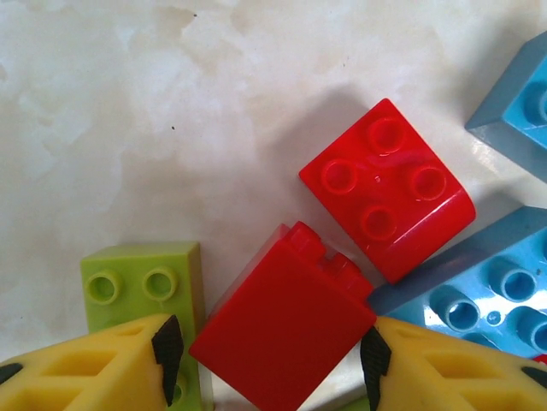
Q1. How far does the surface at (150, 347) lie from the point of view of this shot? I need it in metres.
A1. 0.074 metres.

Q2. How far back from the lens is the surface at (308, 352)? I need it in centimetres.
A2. 8.5 centimetres.

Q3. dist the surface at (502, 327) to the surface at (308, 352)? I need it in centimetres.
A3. 5.5 centimetres.

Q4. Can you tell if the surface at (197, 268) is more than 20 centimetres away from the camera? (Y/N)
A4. N.

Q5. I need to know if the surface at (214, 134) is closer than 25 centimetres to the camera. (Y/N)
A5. Y.

